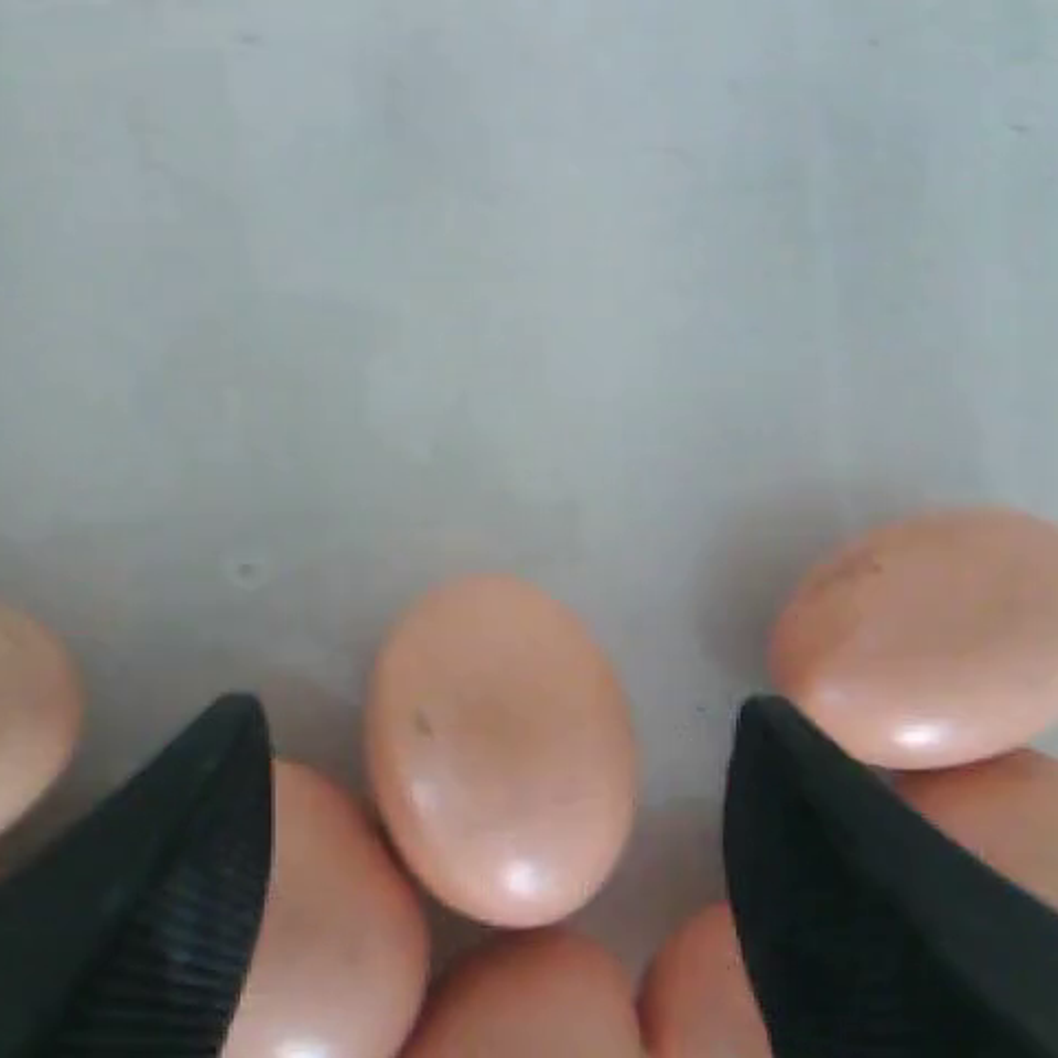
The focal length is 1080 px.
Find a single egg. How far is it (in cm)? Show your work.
Position in the image: (505, 772)
Edges: (500, 576), (500, 926)
Size in pixels = 926 - 576 = 350 px
True size ≈ 5.3 cm
Distance = focal length * true size / size in pixels = 1080 * 5.3 / 350 = 16.4 cm
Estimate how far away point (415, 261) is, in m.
0.198
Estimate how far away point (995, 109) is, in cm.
21.5
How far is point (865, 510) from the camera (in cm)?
21.8
